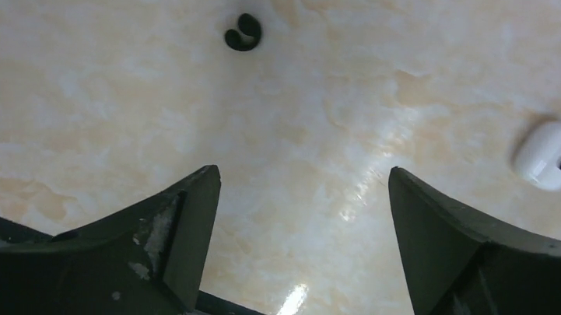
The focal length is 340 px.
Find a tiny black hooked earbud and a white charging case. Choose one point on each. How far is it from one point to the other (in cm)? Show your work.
Tiny black hooked earbud: pixel (250, 29), depth ≈ 23.0 cm
White charging case: pixel (552, 155), depth ≈ 25.3 cm
Gap in the image plane ≈ 24.3 cm
Depth gap = 25.3 − 23.0 = 2.3 cm
Distance = √(gap in the image plane² + depth gap²) = √(24.3² + 2.3²) = 24.4 cm
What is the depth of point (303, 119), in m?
0.260
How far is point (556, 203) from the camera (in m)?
0.294
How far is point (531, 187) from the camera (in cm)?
28.7
